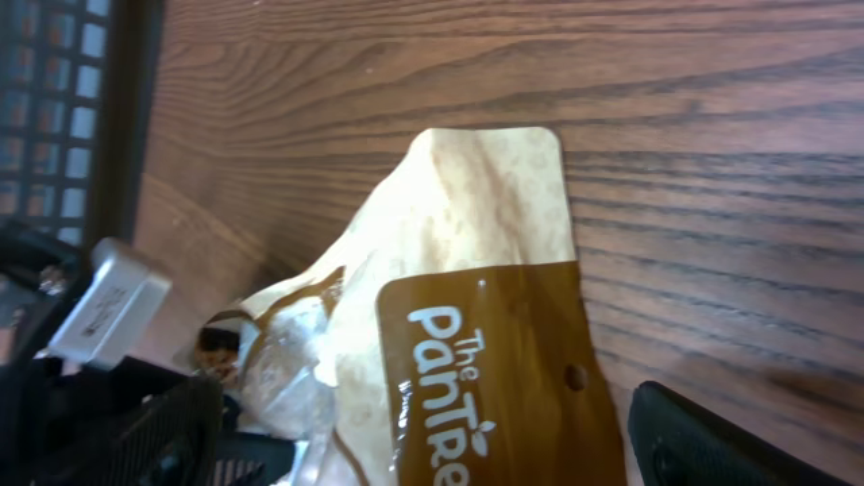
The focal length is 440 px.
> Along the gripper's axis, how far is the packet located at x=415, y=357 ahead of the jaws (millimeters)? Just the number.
22
